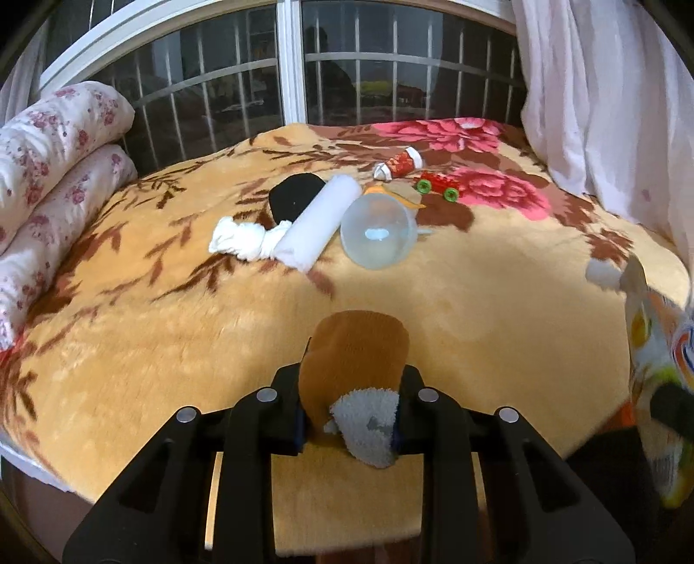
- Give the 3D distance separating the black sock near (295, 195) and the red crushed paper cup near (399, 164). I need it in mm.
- 173 mm
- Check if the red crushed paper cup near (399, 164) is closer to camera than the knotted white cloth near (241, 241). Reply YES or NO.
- NO
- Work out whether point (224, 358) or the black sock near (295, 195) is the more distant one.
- The black sock near (295, 195)
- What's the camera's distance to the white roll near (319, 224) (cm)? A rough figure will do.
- 23 cm
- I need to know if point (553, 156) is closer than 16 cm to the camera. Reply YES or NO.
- NO
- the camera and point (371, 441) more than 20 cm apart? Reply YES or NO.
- NO
